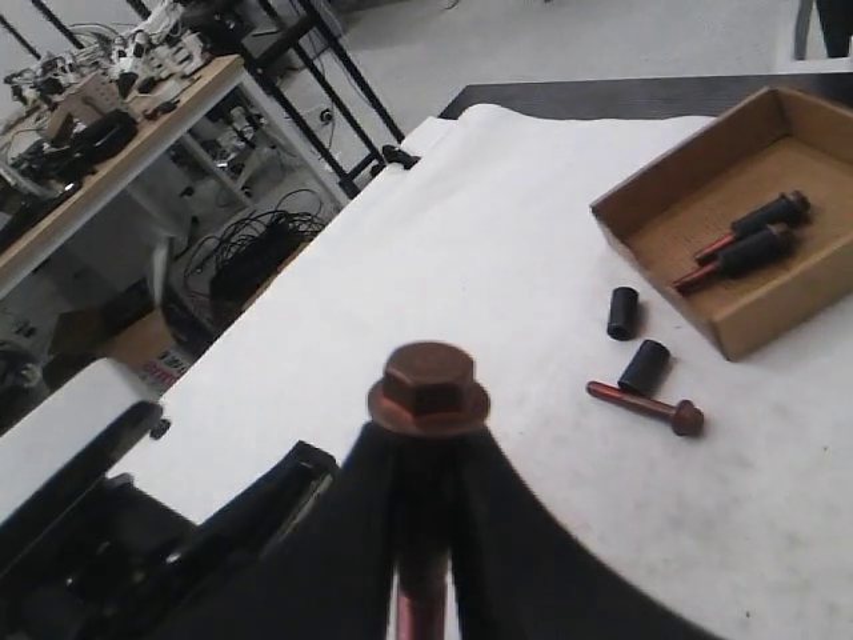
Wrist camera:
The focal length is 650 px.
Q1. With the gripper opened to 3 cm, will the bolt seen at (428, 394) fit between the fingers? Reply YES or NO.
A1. YES

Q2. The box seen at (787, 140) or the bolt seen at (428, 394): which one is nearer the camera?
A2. bolt

